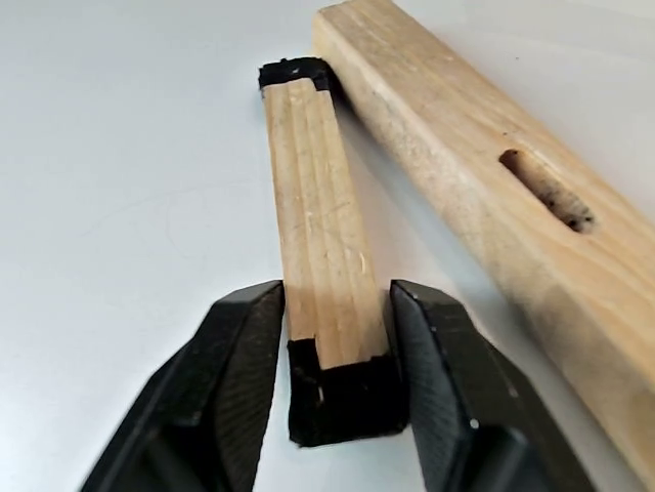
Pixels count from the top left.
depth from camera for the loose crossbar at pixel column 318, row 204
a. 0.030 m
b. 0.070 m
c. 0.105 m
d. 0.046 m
c.

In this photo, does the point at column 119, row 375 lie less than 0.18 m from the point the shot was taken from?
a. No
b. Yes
b.

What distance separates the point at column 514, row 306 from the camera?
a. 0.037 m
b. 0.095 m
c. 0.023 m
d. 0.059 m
b.

